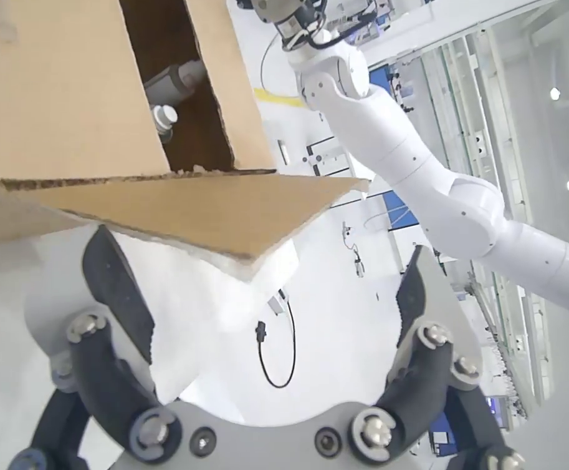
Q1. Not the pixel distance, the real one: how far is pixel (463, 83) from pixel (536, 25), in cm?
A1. 150.7 centimeters

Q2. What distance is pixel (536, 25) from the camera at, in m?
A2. 5.084 meters

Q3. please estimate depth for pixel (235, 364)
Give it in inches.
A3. 52.9 inches

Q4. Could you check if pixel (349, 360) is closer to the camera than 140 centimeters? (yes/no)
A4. No

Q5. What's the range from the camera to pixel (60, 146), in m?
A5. 0.142 meters

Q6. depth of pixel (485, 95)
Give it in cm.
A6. 560.5 centimeters

